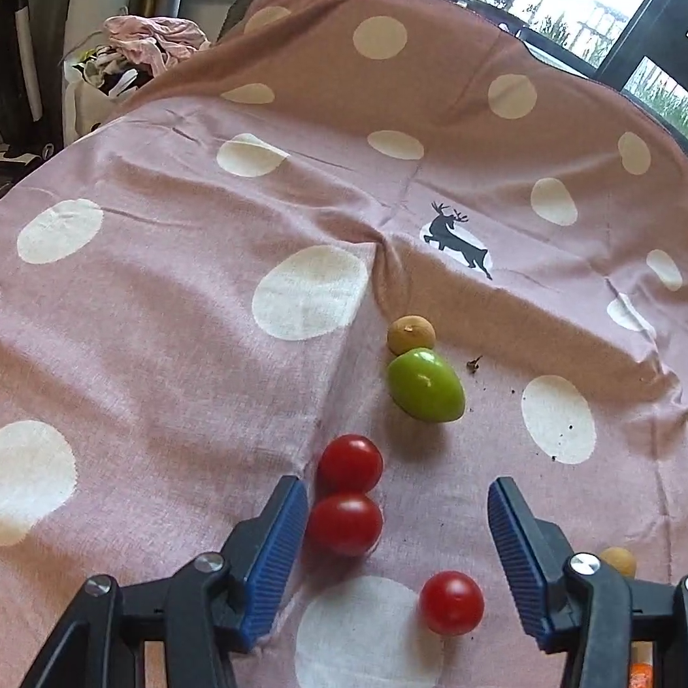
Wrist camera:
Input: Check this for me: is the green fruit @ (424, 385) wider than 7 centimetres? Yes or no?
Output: No
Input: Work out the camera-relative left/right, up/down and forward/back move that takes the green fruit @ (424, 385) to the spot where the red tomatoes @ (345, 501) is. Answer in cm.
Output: 3.4 centimetres left; 4.6 centimetres down; 4.6 centimetres back
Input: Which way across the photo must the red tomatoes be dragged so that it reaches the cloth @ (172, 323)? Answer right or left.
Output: Left
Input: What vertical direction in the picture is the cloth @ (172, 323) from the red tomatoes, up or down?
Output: Up
